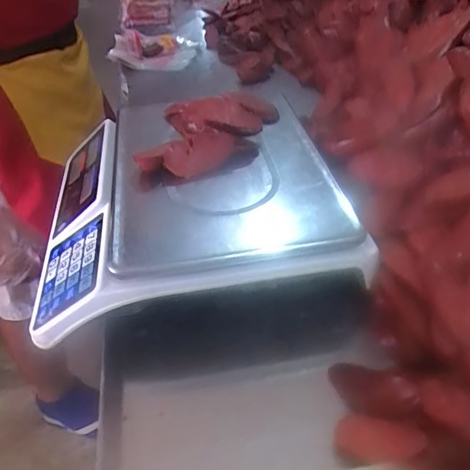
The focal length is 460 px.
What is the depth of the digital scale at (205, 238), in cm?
51.8
